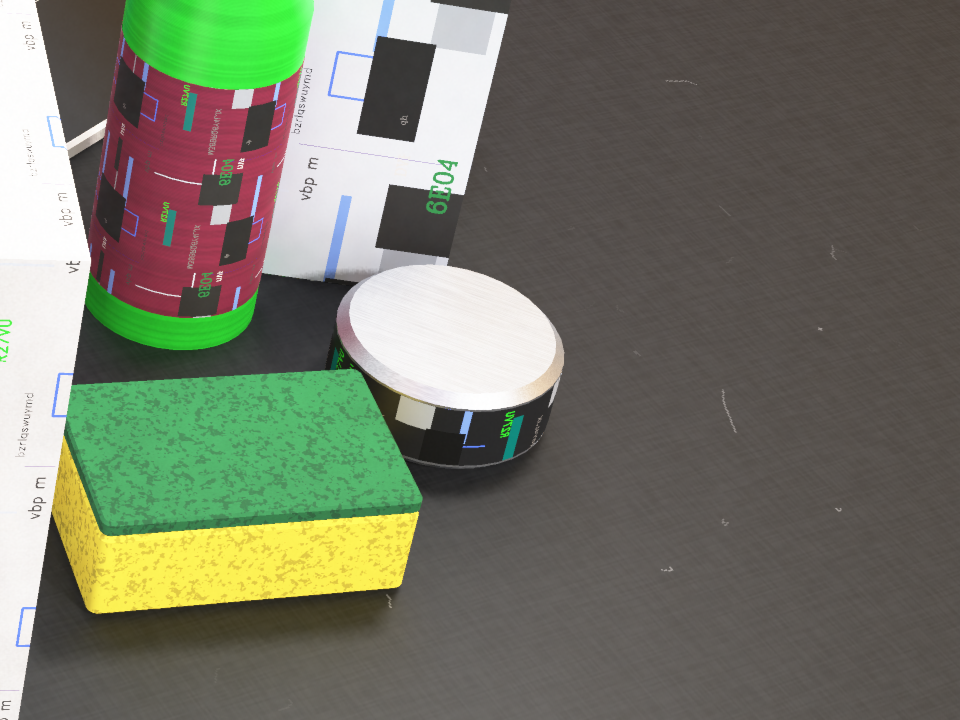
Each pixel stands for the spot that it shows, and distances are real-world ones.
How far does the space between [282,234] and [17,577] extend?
44.7 centimetres

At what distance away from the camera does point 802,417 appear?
1.194m

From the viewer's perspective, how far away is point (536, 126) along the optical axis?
4.335ft

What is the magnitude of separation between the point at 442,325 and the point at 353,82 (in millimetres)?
96

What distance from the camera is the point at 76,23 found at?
129.6cm

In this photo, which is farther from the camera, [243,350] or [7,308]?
[243,350]

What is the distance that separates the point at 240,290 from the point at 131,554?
0.534ft

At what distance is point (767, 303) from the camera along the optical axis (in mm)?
1251

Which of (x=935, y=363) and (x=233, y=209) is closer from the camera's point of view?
(x=233, y=209)

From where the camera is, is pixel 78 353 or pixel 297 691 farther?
pixel 78 353

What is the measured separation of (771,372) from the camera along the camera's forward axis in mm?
1213

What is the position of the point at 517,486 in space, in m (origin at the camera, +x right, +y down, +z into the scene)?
(0.014, 0.046, 1.124)

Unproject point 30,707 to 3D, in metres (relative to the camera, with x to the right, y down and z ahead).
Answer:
(-0.142, 0.110, 0.985)

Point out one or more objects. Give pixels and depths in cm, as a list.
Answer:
- sponge (231, 490): 102.5 cm

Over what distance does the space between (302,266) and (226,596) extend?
0.195 meters

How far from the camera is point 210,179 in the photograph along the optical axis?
1102mm

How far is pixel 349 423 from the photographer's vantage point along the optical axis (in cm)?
106.6

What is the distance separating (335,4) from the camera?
1.124m
